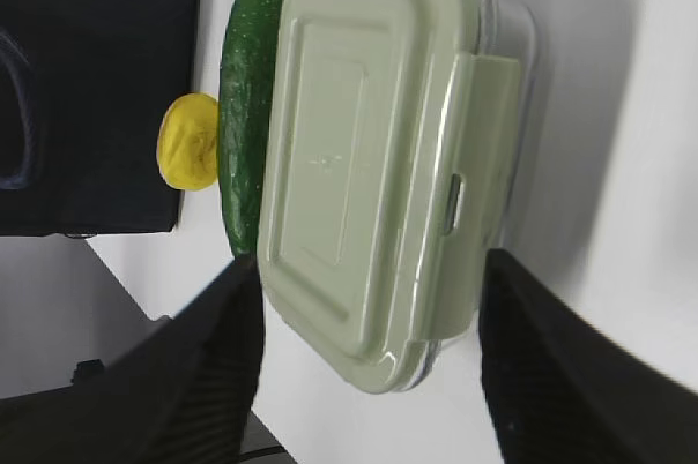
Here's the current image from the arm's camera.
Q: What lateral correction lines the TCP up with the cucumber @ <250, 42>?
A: left 5.7 cm
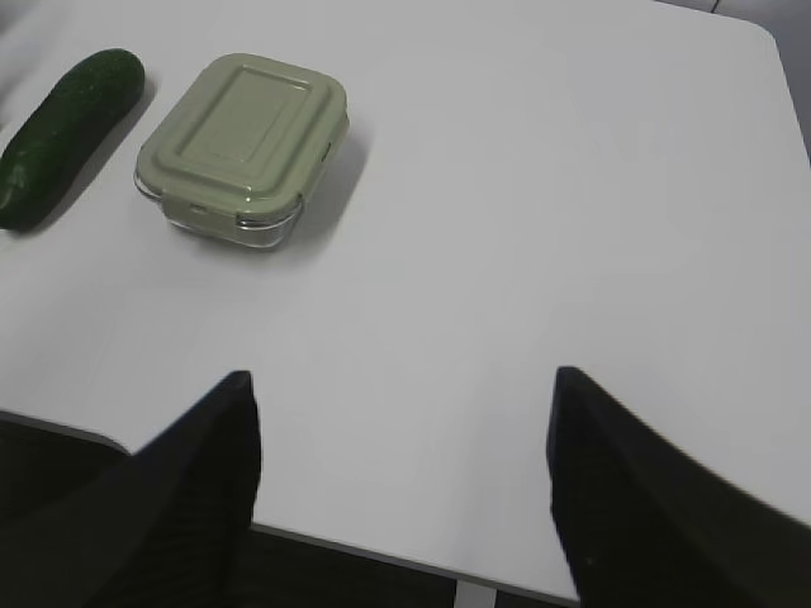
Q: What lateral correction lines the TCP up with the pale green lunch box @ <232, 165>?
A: left 9.8 cm
